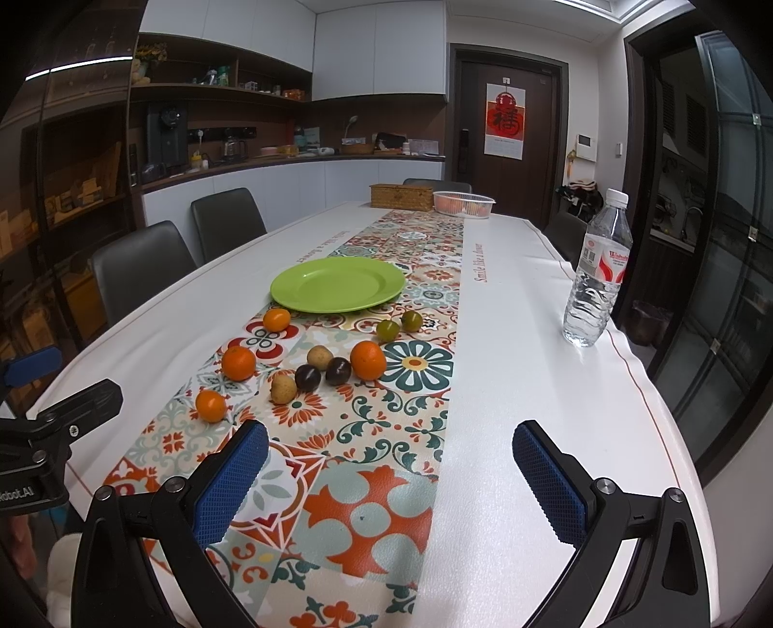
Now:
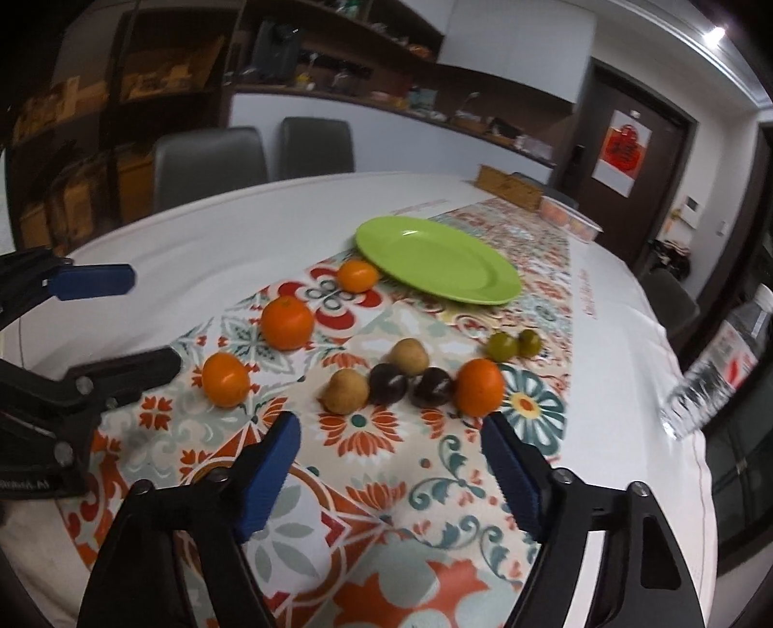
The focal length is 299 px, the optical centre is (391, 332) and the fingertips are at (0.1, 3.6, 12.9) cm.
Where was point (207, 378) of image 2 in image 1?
[199, 408]
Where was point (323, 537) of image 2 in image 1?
[290, 473]
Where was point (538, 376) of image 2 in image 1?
[425, 341]
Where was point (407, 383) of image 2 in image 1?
[320, 373]
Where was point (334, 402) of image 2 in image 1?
[277, 398]
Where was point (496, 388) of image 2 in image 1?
[377, 356]
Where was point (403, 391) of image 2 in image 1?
[318, 379]
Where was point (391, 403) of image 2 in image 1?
[314, 389]
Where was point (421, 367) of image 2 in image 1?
[326, 360]
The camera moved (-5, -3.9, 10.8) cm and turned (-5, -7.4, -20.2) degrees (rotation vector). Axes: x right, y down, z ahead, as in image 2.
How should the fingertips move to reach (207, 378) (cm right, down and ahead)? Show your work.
Match in image 1: (199, 408)
Lens distortion: too large to triangulate
Depth ≈ 15.2 cm
Right of the camera ≈ -11.0 cm
Down from the camera ≈ 2.7 cm
From the fingertips = (right, down, depth) - fingertips = (-11.0, 2.7, 15.2) - (0.1, 3.6, 12.9) = (-11.1, -0.9, 2.3) cm
Between the fingers? no
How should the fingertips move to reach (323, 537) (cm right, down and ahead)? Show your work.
Match in image 1: (290, 473)
Lens distortion: too large to triangulate
Depth ≈ 12.2 cm
Right of the camera ≈ -3.4 cm
Down from the camera ≈ 10.3 cm
From the fingertips = (right, down, depth) - fingertips = (-3.4, 10.3, 12.2) - (0.1, 3.6, 12.9) = (-3.5, 6.7, -0.7) cm
Between the fingers? no
